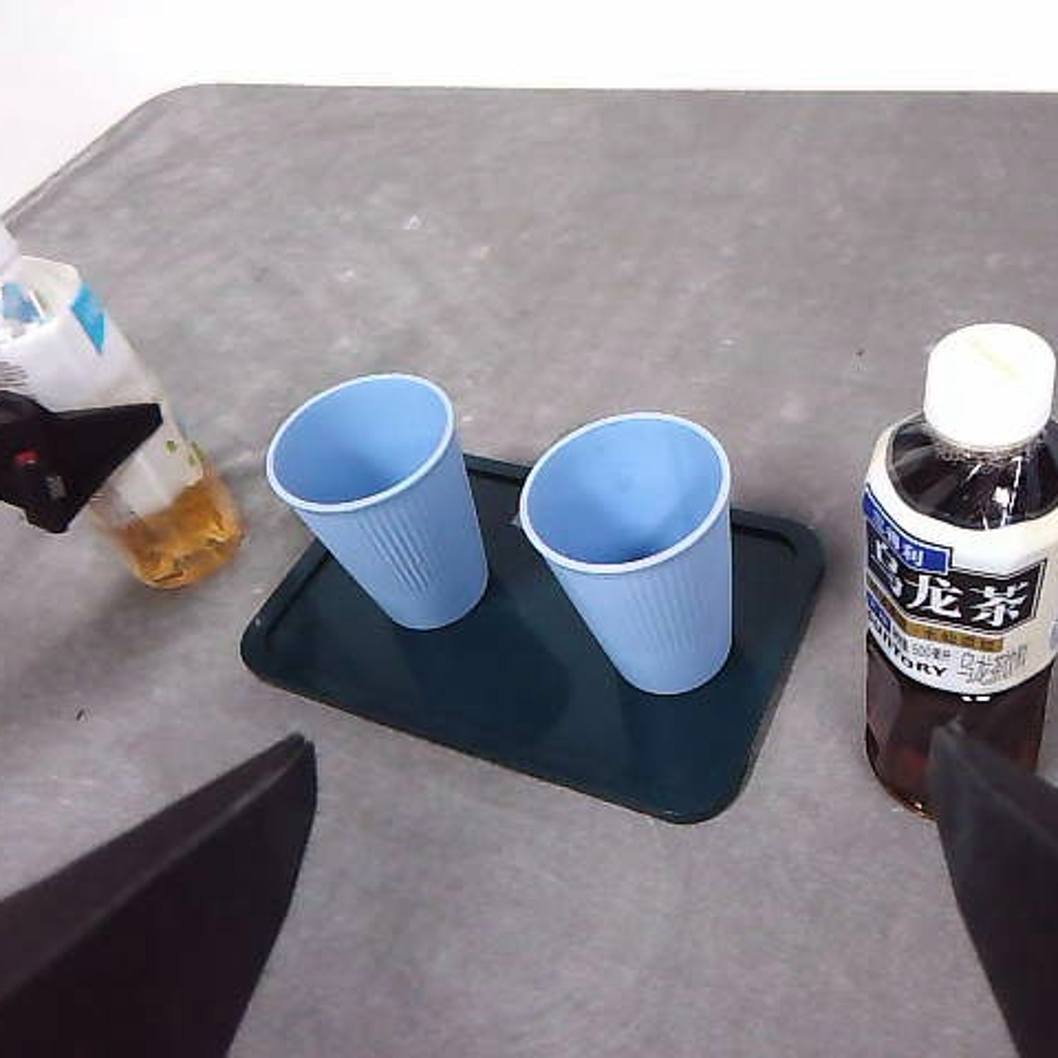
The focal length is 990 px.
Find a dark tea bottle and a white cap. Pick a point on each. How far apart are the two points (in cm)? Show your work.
Dark tea bottle: pixel (979, 486), depth ≈ 26.2 cm
White cap: pixel (992, 369), depth ≈ 24.9 cm
Offset in the image plane ≈ 2.9 cm
Depth offset = 26.2 - 24.9 = 1.3 cm
Straight-line distance = sqrt(offset in the image plane^2 + depth offset^2) = sqrt(2.9^2 + 1.3^2) = 3.2 cm
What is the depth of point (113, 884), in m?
0.085
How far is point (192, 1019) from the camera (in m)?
0.095
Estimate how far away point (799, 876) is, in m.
0.383
